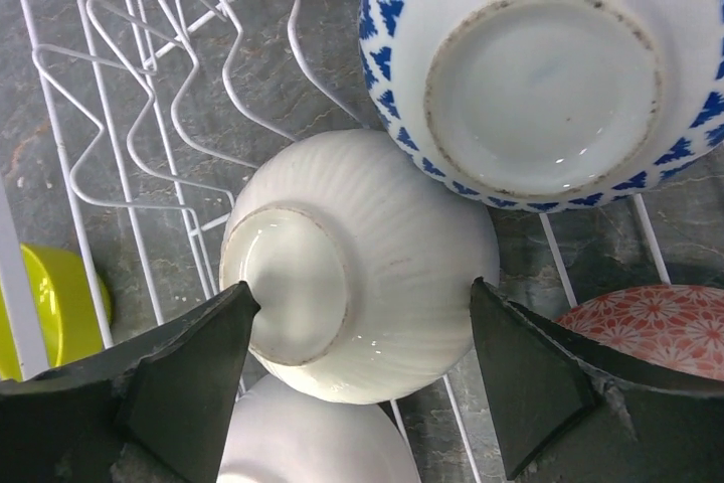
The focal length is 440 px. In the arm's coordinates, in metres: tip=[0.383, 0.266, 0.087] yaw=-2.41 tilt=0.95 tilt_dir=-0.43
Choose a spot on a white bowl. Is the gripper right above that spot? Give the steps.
White bowl: pixel (359, 251)
Going straight down, the gripper lands at: (360, 291)
Gap right in the image ≈ 0.005 m
Gap up in the image ≈ 0.014 m
Image right, in the arm's axes = (cos(yaw), sin(yaw)) = (cos(-2.41), sin(-2.41)) = (-0.744, -0.668)
Image up, in the arm's axes = (-sin(yaw), cos(yaw)) = (0.668, -0.744)
Move = gap right · image right + gap up · image up = 0.005 · (-0.744, -0.668) + 0.014 · (0.668, -0.744) = (0.006, -0.014) m
Goal = tip + move = (0.383, 0.266) + (0.006, -0.014) = (0.389, 0.252) m
Length of the move = √(0.006² + (-0.014)²) = 0.015 m
Lined up (within 0.02 m)? 0.015 < 0.02, so yes
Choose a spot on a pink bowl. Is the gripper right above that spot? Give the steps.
Pink bowl: pixel (712, 332)
Going straight down, the gripper lands at: (360, 291)
Gap right in the image ≈ 0.100 m
Gap up in the image ≈ -0.007 m
Image right, in the arm's axes = (cos(yaw), sin(yaw)) = (cos(-2.41), sin(-2.41)) = (-0.744, -0.668)
Image up, in the arm's axes = (-sin(yaw), cos(yaw)) = (0.668, -0.744)
Move = gap right · image right + gap up · image up = 0.100 · (-0.744, -0.668) + (-0.007) · (0.668, -0.744) = (-0.079, -0.062) m
Goal = tip + move = (0.383, 0.266) + (-0.079, -0.062) = (0.304, 0.204) m
Length of the move = √((-0.079)² + (-0.062)²) = 0.100 m
Lined up (within 0.02 m)? 0.100 ≥ 0.02, so no
